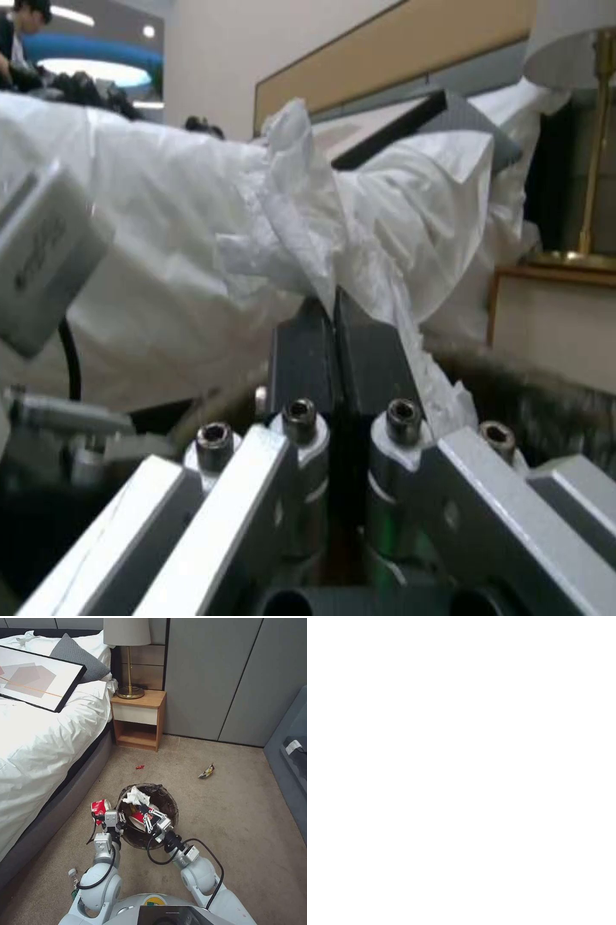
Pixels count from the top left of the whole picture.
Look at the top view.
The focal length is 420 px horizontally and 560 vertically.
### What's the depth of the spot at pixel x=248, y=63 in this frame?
255.0 centimeters

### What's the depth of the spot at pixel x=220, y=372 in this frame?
54.4 centimeters

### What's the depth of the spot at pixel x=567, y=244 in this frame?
106.8 centimeters

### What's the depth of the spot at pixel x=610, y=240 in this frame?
102.8 centimeters

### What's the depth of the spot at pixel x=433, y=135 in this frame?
76.4 centimeters

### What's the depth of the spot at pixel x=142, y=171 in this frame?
46.6 centimeters

